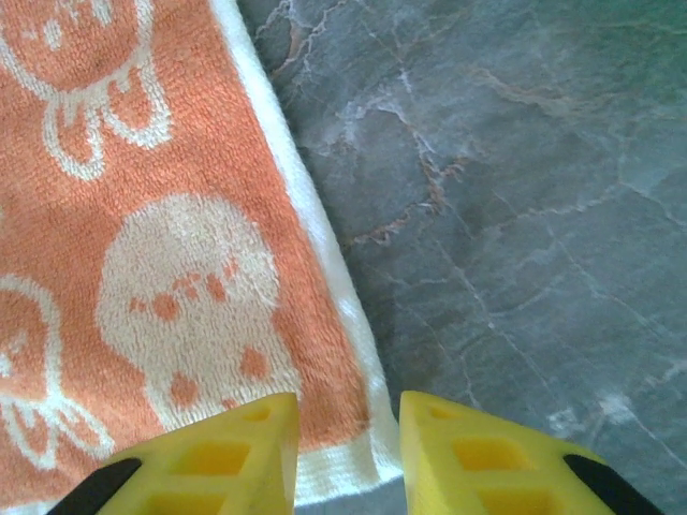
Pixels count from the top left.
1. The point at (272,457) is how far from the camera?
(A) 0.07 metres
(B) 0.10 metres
A
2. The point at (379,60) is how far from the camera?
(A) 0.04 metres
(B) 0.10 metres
B
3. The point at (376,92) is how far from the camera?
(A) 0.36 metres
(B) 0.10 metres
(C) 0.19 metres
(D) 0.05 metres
B
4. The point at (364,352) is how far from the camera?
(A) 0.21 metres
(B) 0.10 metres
B
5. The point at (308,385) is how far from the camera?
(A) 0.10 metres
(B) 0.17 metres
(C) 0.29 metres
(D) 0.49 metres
A
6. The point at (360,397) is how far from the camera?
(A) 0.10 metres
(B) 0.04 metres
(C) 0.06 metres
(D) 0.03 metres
A
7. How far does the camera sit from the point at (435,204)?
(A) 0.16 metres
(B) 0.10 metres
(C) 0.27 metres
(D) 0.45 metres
B
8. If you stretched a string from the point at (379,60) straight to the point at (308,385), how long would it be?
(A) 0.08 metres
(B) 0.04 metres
A
